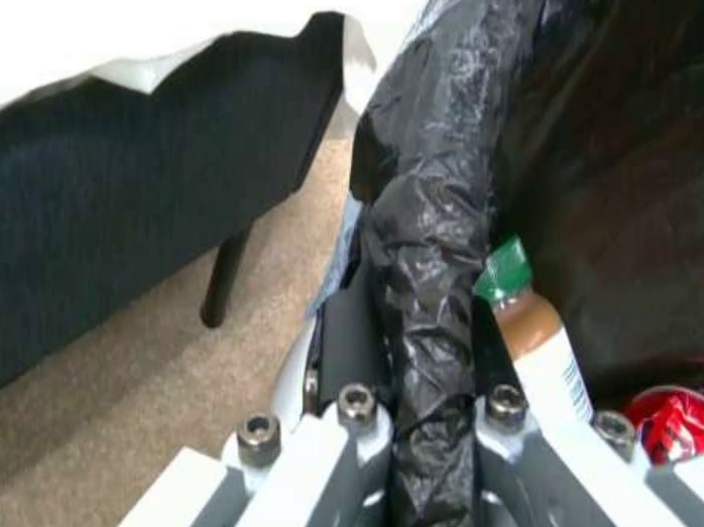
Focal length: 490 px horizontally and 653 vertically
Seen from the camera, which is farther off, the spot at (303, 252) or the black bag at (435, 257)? The spot at (303, 252).
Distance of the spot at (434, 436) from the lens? Approx. 8.9 centimetres.
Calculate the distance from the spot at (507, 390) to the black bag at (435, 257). Approx. 2.4 centimetres.
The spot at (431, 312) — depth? Approx. 9.8 centimetres.
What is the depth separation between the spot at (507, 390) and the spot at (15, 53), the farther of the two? Approx. 8.1 centimetres.
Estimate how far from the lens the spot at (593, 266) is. Approx. 22.5 centimetres.
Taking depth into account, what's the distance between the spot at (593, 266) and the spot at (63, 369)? Approx. 45.5 centimetres.
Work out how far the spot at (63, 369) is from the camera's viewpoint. Approx. 46.0 centimetres.
